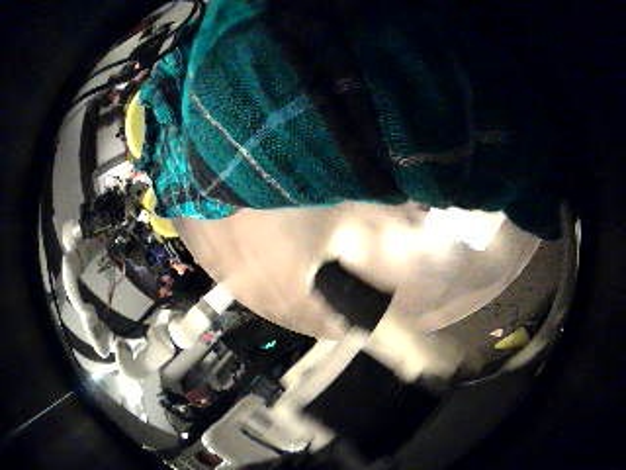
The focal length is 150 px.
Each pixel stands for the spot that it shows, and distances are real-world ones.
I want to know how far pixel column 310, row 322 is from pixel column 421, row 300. About 17.7 centimetres.
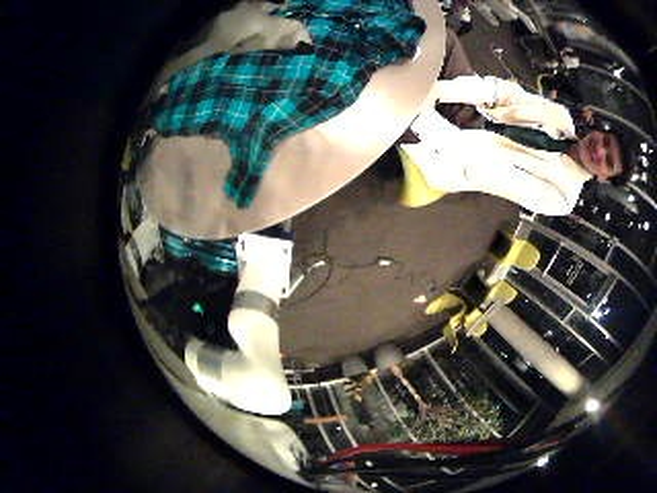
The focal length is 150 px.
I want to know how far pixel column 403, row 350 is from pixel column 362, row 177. About 347.3 centimetres.
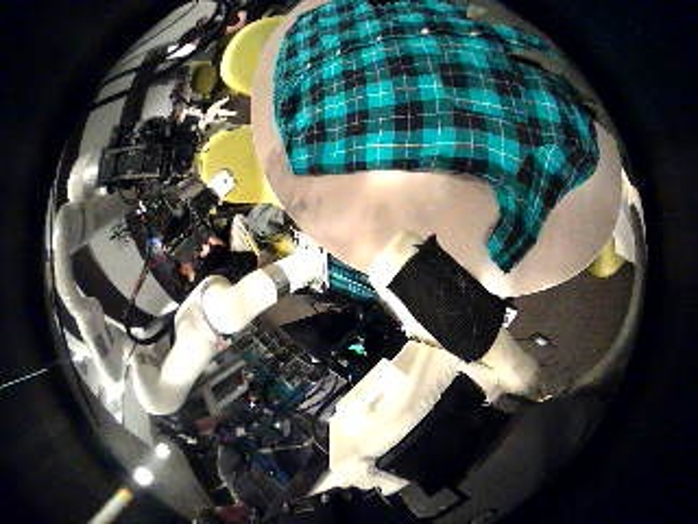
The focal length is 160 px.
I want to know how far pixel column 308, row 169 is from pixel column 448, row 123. About 24.4 centimetres.
